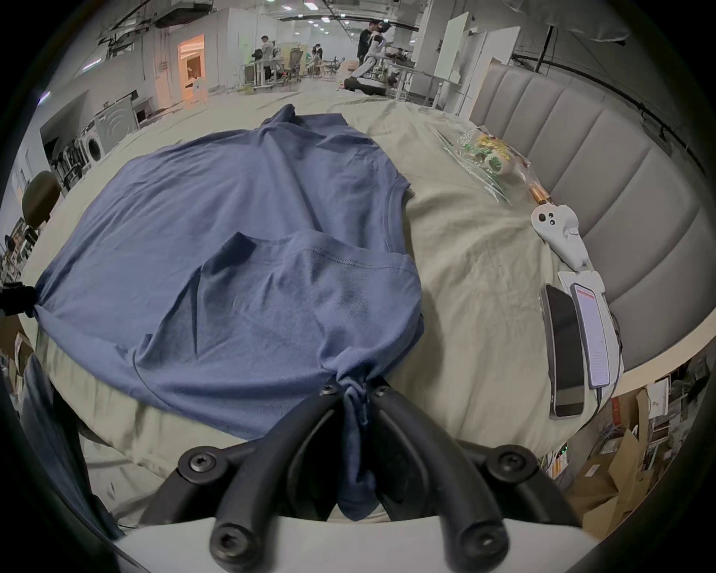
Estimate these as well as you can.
Q1. What's farther from the viewpoint: the point at (421,141) or the point at (295,340)?
A) the point at (421,141)
B) the point at (295,340)
A1. A

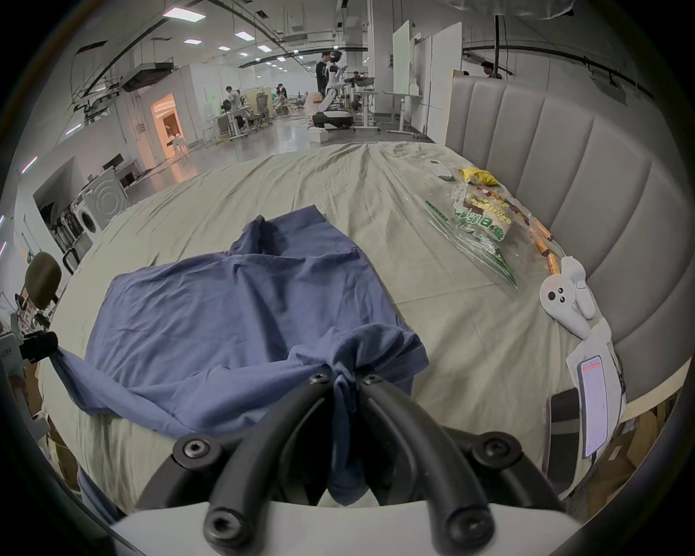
Q2. What's farther from the viewpoint: the point at (298,160) or the point at (427,109)?
A) the point at (298,160)
B) the point at (427,109)
A2. B

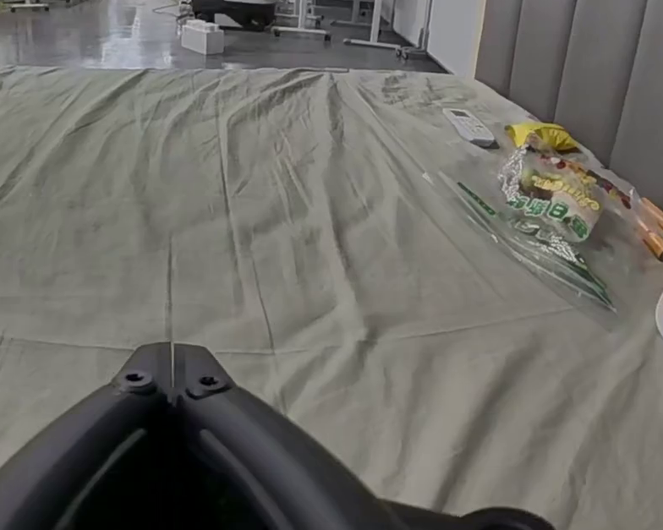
Q3. What's farther from the viewpoint: the point at (457,126) or the point at (145,332)?
A) the point at (145,332)
B) the point at (457,126)
A3. B

